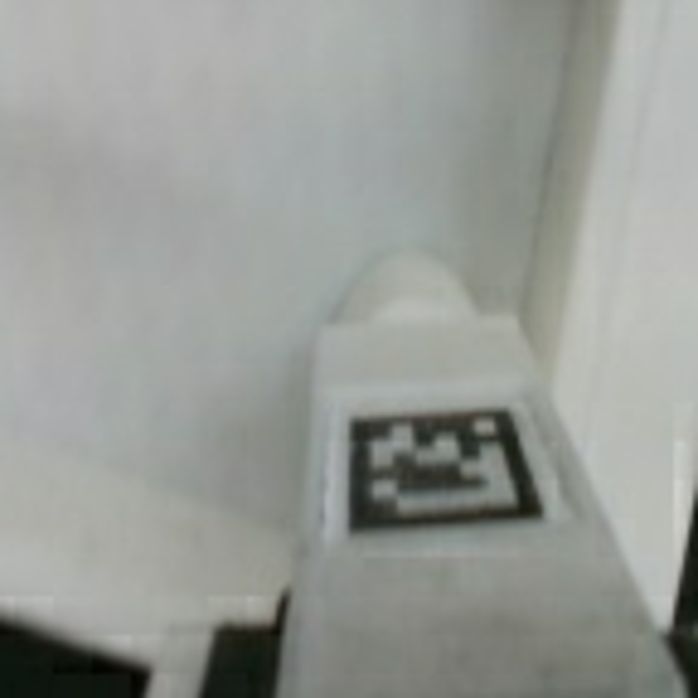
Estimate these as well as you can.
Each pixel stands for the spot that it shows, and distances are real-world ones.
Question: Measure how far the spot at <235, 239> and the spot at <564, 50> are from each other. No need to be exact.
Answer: 0.07 m

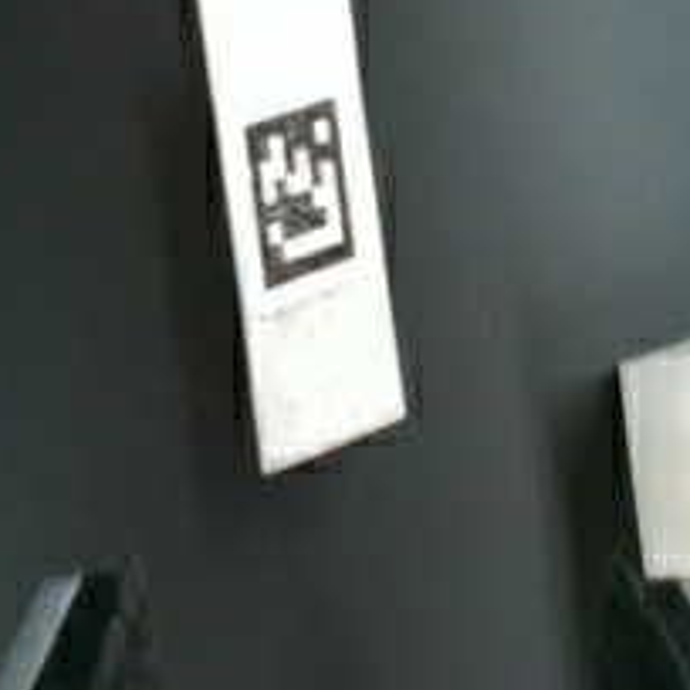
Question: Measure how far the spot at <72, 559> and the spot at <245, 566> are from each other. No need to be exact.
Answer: 0.04 m

